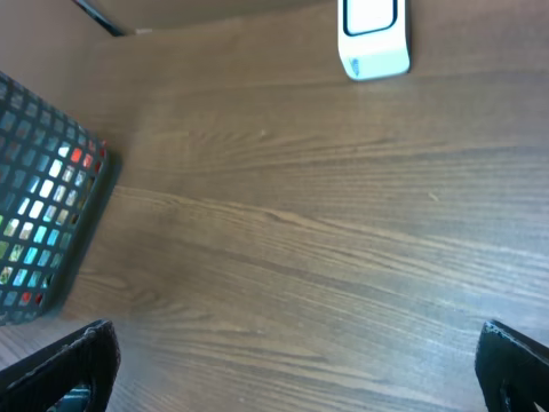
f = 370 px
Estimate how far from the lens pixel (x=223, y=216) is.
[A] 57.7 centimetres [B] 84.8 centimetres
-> A
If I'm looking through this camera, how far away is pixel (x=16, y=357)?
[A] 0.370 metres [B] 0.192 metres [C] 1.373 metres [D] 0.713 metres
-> D
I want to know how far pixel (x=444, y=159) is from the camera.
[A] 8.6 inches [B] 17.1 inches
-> B
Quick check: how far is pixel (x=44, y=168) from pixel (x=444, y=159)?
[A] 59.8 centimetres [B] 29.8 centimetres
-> A
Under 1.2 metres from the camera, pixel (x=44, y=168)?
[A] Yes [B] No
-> A
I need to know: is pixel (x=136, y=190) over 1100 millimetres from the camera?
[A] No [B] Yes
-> A
